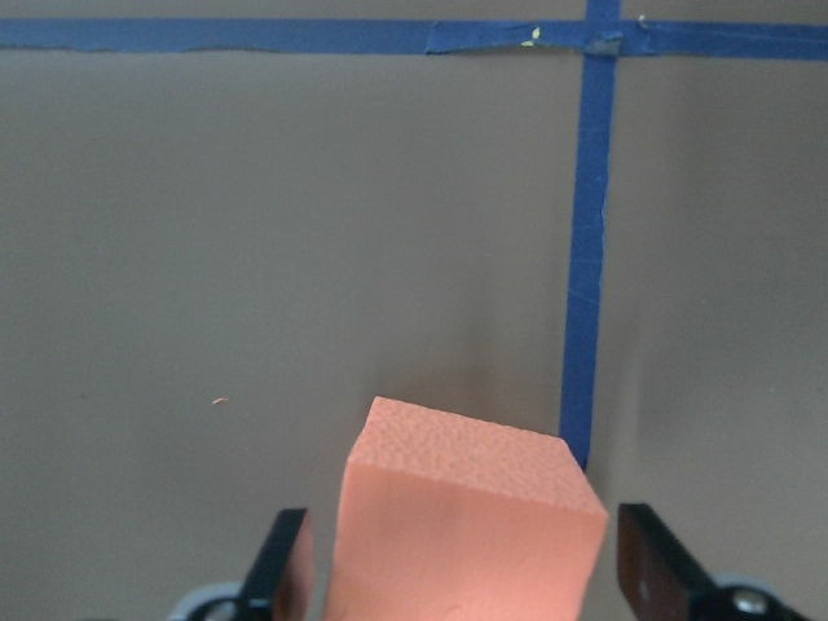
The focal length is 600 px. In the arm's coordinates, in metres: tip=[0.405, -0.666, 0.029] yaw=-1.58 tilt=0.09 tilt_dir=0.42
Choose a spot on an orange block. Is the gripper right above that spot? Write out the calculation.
Orange block: at (472, 520)
Where the gripper would land: (461, 528)
Gap right in the image ≈ 0.001 m
Gap up in the image ≈ 0.015 m
Image right, in the arm's axes = (cos(yaw), sin(yaw)) = (cos(-1.58), sin(-1.58)) = (-0.009, -1.000)
Image up, in the arm's axes = (-sin(yaw), cos(yaw)) = (1.000, -0.009)
Move = gap right * image right + gap up * image up = 0.001 * (-0.009, -1.000) + 0.015 * (1.000, -0.009) = (0.015, -0.001) m
Target = tip + move = (0.405, -0.666) + (0.015, -0.001) = (0.420, -0.667) m
Length of the move = sqrt(0.015^2 + (-0.001)^2) = 0.015 m
Lined up (within 0.02 m)? 0.015 < 0.02, so yes
